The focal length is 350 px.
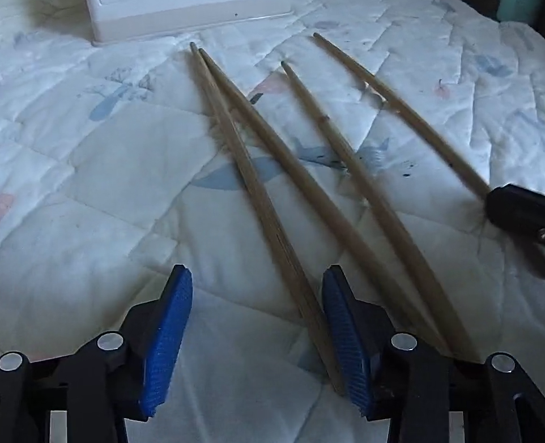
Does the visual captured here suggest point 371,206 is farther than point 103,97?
No

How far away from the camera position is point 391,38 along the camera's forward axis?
0.271 metres

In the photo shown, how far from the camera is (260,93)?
0.664 ft

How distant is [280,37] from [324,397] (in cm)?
25.7

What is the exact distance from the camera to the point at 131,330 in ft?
0.275

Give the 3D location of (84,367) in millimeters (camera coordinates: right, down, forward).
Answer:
(-42, 35, 67)

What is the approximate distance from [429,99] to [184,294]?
0.198m

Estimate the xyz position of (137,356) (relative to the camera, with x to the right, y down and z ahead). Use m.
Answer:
(-0.031, 0.033, 0.075)

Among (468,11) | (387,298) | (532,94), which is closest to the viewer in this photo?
(387,298)

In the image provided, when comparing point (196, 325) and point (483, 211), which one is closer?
point (196, 325)

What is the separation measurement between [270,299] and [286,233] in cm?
3.0

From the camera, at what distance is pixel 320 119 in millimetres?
185

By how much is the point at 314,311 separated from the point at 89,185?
0.119 metres

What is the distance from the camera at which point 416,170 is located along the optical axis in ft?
0.547

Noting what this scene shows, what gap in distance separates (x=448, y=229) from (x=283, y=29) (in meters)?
0.220

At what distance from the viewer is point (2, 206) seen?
0.140 meters

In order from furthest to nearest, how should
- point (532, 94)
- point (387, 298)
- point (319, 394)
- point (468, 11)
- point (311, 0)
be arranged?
1. point (468, 11)
2. point (311, 0)
3. point (532, 94)
4. point (387, 298)
5. point (319, 394)

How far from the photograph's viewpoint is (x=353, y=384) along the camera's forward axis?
0.080 meters

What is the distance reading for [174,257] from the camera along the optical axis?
134mm

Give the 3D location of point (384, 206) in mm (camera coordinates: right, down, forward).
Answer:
(50, -6, 149)

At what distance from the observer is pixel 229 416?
0.099m

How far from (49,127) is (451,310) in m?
0.234
